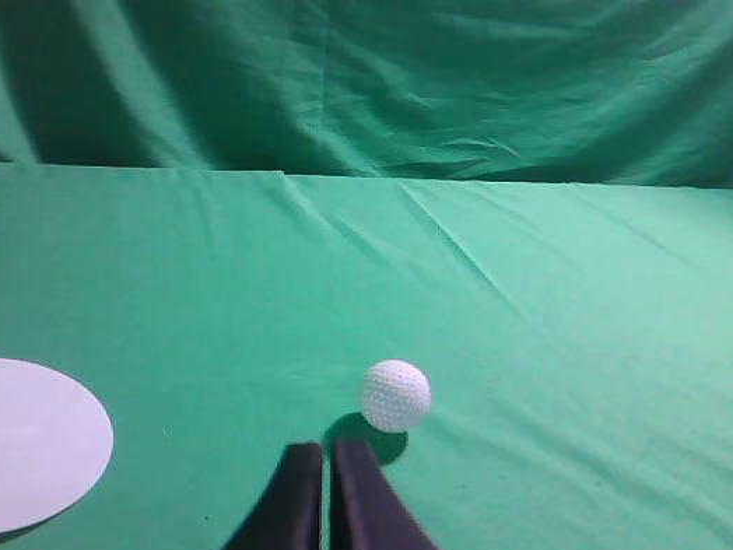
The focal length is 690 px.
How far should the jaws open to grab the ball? Roughly 0.037 meters
